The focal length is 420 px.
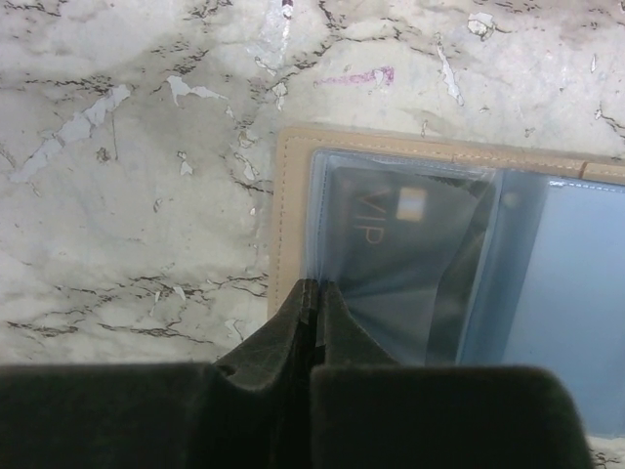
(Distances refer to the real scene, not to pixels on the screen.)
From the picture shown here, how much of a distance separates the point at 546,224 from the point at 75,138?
0.558 feet

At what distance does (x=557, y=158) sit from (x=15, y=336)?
0.225m

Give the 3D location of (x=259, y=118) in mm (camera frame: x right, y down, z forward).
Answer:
(-18, -40, 146)

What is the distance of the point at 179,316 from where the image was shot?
0.568 feet

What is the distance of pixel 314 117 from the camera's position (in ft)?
0.472

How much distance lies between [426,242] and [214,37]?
0.329 feet

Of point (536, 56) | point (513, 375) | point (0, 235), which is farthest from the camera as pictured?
point (0, 235)

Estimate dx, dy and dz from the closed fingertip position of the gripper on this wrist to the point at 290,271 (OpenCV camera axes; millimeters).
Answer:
(-11, -6, 11)

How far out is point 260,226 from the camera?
157mm

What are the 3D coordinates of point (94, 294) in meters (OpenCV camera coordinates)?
(-0.088, 0.024, 0.175)

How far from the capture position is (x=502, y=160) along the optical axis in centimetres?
14.0

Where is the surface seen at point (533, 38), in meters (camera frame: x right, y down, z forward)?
(0.070, -0.062, 0.129)

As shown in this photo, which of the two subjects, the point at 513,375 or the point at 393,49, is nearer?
the point at 513,375

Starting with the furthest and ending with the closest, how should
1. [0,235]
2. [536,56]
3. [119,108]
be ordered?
1. [0,235]
2. [119,108]
3. [536,56]

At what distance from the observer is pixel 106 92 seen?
15.0 cm

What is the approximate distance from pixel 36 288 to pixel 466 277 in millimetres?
171

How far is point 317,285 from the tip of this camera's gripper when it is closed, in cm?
1.3

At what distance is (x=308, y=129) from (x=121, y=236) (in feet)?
0.272

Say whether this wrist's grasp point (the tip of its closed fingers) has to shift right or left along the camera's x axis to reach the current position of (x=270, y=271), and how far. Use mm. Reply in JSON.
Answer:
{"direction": "left", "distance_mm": 19}

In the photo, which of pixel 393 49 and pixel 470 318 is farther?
pixel 470 318

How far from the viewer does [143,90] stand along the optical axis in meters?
0.148

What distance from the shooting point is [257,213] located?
0.156 m

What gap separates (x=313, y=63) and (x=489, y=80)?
5.7 centimetres

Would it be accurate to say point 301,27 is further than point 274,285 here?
No

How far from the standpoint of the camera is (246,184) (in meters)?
0.154

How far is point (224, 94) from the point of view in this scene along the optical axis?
0.145 meters

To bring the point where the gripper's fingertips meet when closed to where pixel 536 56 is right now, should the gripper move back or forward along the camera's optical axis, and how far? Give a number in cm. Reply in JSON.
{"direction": "back", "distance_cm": 1.9}
